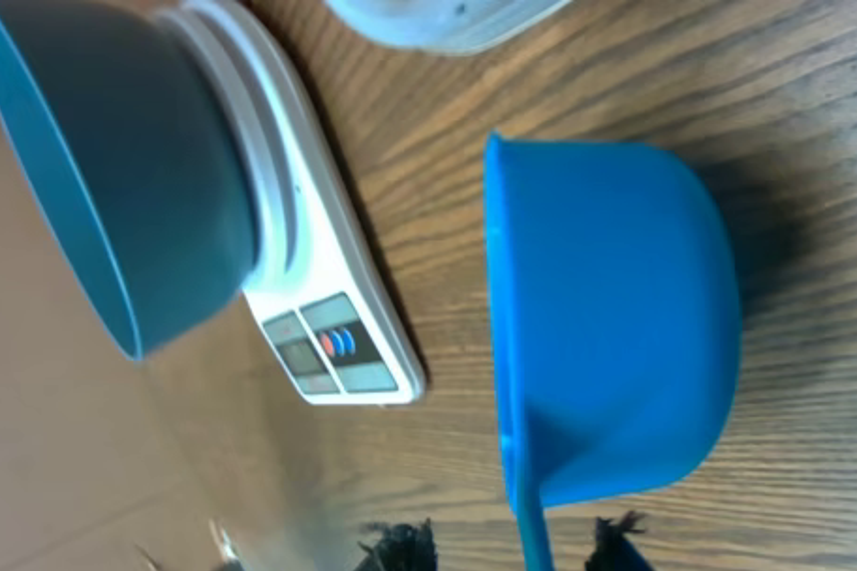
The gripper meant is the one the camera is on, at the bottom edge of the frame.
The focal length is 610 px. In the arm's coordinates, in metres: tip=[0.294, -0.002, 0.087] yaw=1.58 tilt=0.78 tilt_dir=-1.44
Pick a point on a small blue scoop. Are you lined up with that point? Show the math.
Small blue scoop: pixel (609, 260)
Spot straight below the gripper: (788, 337)
Gap right in the image ≈ -0.010 m
Gap up in the image ≈ 0.038 m
Image right, in the arm's axes = (cos(yaw), sin(yaw)) = (cos(1.58), sin(1.58)) = (-0.009, 1.000)
Image up, in the arm's axes = (-sin(yaw), cos(yaw)) = (-1.000, -0.009)
Move = gap right * image right + gap up * image up = -0.010 * (-0.009, 1.000) + 0.038 * (-1.000, -0.009) = (-0.038, -0.010) m
New position = tip + move = (0.294, -0.002) + (-0.038, -0.010) = (0.256, -0.012) m
Length of the move = sqrt((-0.038)^2 + (-0.010)^2) = 0.039 m
Lined up (within 0.02 m)? 0.039 >= 0.02, so no
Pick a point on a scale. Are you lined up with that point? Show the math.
Scale: pixel (312, 290)
Spot straight below the gripper: (788, 337)
Gap right in the image ≈ -0.226 m
Gap up in the image ≈ -0.056 m (measured in the arm's xy plane; from this camera angle, the point appears above the landing spot)
Image right, in the arm's axes = (cos(yaw), sin(yaw)) = (cos(1.58), sin(1.58)) = (-0.009, 1.000)
Image up, in the arm's axes = (-sin(yaw), cos(yaw)) = (-1.000, -0.009)
Move = gap right * image right + gap up * image up = -0.226 * (-0.009, 1.000) + (-0.056) * (-1.000, -0.009) = (0.058, -0.225) m
New position = tip + move = (0.294, -0.002) + (0.058, -0.225) = (0.352, -0.227) m
Length of the move = sqrt(0.058^2 + (-0.225)^2) = 0.232 m
Lined up (within 0.02 m)? 0.232 >= 0.02, so no
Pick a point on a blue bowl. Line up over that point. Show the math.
Blue bowl: pixel (108, 111)
Spot straight below the gripper: (788, 337)
Gap right in the image ≈ -0.226 m
Gap up in the image ≈ 0.039 m
Image right, in the arm's axes = (cos(yaw), sin(yaw)) = (cos(1.58), sin(1.58)) = (-0.009, 1.000)
Image up, in the arm's axes = (-sin(yaw), cos(yaw)) = (-1.000, -0.009)
Move = gap right * image right + gap up * image up = -0.226 * (-0.009, 1.000) + 0.039 * (-1.000, -0.009) = (-0.037, -0.226) m
New position = tip + move = (0.294, -0.002) + (-0.037, -0.226) = (0.257, -0.228) m
Length of the move = sqrt((-0.037)^2 + (-0.226)^2) = 0.229 m
Lined up to begin with (within 0.02 m)? 0.229 >= 0.02, so no
